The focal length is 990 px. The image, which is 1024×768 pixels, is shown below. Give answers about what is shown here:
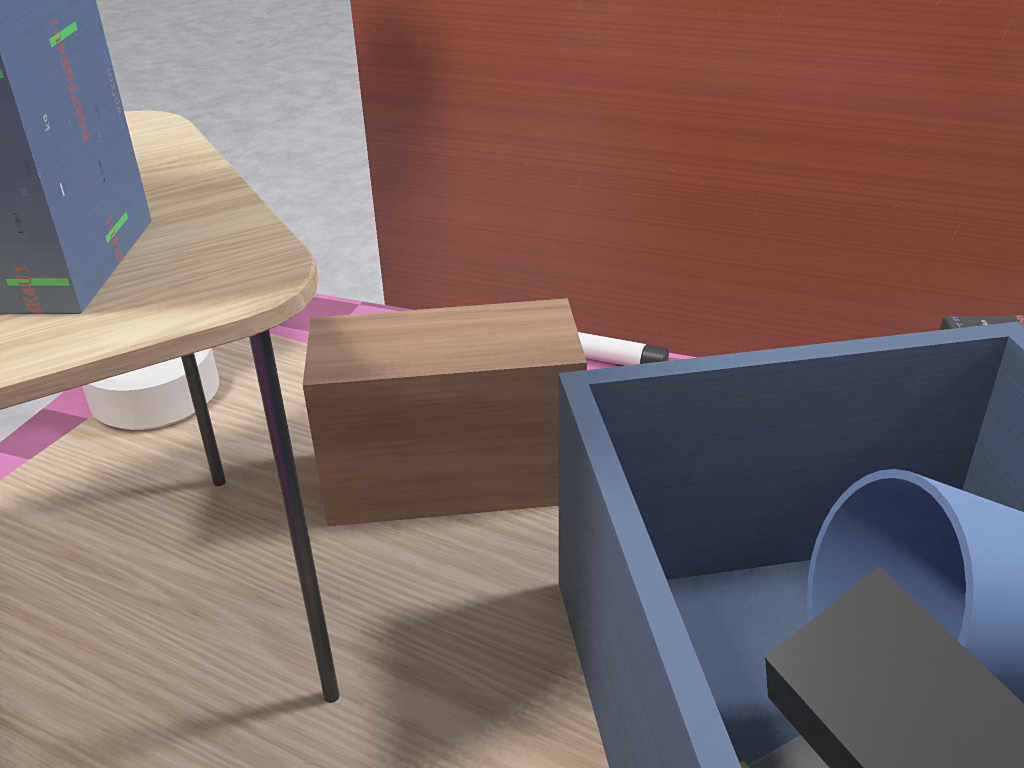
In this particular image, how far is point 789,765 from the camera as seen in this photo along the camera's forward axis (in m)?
0.341

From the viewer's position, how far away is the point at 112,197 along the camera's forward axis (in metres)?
0.311

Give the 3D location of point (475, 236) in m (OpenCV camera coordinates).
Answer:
(-0.036, -0.144, 0.968)

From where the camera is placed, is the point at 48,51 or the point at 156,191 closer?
the point at 48,51

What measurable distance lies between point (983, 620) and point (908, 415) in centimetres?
15.1

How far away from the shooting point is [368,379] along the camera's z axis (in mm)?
460

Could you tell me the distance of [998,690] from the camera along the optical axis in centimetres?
26.1

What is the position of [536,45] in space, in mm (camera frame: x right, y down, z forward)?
(21, -287, 842)

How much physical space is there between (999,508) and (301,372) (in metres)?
0.420

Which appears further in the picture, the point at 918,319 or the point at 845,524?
the point at 918,319

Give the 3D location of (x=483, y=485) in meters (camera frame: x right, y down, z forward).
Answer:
(-0.014, 0.051, 0.502)

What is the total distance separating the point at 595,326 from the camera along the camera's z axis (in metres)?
0.977

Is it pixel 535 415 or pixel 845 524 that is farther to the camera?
pixel 535 415

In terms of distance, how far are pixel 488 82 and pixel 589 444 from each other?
58.9 cm

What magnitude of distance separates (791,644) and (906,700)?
0.106ft

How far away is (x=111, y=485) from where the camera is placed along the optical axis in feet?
1.766

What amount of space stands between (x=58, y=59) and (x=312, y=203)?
7.396 ft

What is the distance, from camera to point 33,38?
0.867 ft

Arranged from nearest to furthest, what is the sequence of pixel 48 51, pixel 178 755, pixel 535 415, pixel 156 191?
pixel 48 51 < pixel 156 191 < pixel 178 755 < pixel 535 415

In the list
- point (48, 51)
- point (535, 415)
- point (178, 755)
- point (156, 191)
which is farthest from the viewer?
point (535, 415)

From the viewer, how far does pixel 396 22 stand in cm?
87.5

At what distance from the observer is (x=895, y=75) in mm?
757

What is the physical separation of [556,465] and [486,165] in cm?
48.9
